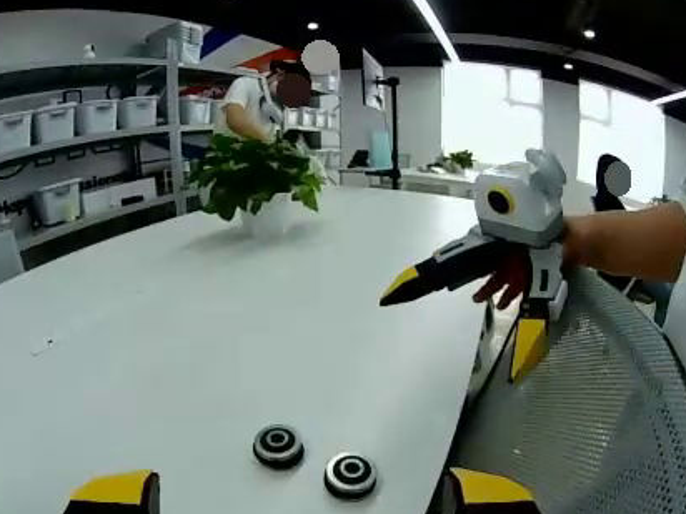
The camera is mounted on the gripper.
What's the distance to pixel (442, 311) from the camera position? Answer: About 0.55 metres.
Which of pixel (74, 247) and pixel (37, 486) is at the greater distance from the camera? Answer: Pixel (74, 247).
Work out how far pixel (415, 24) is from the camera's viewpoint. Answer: 4.11 metres, roughly.
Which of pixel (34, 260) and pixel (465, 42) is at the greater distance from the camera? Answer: I'd go with pixel (465, 42).
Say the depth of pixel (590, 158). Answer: Pixel (590, 158) sits about 4.31 metres away.
